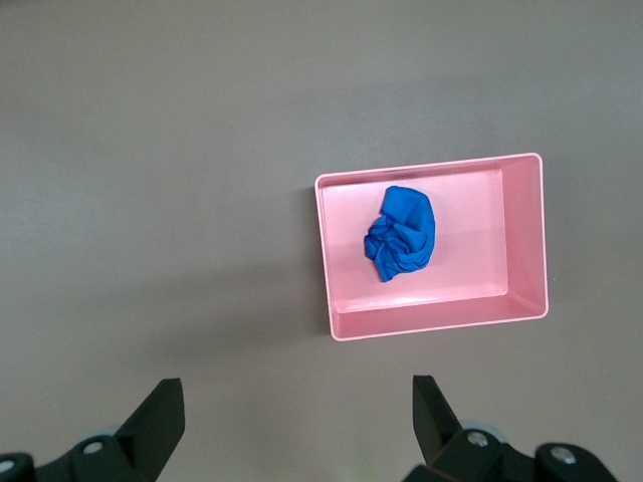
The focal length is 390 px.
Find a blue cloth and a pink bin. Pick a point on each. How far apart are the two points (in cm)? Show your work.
Blue cloth: pixel (400, 240), depth ≈ 59.7 cm
Pink bin: pixel (485, 273), depth ≈ 65.1 cm
Difference across the image ≈ 16.4 cm
Depth difference = 65.1 − 59.7 = 5.4 cm
Straight-line distance = √(difference across the image² + depth difference²) = √(16.4² + 5.4²) = 17.3 cm
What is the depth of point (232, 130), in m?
0.62
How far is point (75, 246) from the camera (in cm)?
63.7
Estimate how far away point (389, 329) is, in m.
0.58
